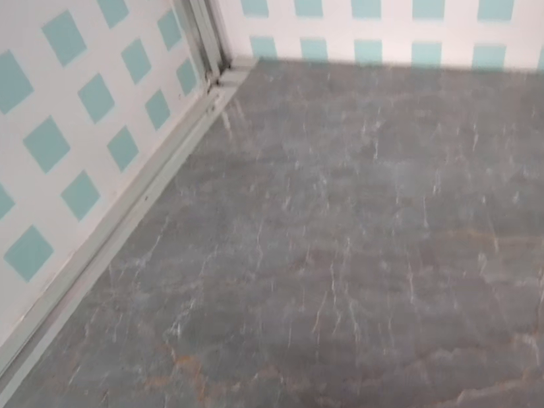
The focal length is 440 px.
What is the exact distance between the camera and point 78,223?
1.327 feet

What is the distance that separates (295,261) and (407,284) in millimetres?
71

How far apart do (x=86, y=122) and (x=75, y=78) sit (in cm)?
3.3

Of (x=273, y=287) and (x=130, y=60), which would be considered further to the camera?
(x=130, y=60)

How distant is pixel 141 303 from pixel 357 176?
16.5cm

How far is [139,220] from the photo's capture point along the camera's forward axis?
33.8cm

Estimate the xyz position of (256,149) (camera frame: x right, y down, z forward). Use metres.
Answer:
(-0.010, -0.041, 0.368)

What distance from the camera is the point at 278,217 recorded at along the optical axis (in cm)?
30.9

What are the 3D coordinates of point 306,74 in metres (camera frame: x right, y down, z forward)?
(0.036, -0.117, 0.432)

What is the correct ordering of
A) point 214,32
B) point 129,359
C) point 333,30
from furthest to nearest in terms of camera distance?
1. point 214,32
2. point 333,30
3. point 129,359

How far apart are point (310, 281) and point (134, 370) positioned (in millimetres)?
107

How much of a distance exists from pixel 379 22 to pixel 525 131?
0.187 m

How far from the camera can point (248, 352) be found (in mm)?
243

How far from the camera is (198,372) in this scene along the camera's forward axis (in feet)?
0.793

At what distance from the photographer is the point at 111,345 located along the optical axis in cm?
26.8

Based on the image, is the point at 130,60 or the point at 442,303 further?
the point at 130,60

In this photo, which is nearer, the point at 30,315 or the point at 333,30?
the point at 30,315

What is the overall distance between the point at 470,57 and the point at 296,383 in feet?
1.134

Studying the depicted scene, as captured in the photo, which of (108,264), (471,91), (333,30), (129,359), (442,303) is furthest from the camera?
(333,30)

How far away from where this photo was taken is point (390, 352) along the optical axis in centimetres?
22.3

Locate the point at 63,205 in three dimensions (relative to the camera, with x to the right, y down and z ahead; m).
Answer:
(-0.166, 0.002, 0.391)

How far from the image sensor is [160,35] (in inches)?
18.50

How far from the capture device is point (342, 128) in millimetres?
362
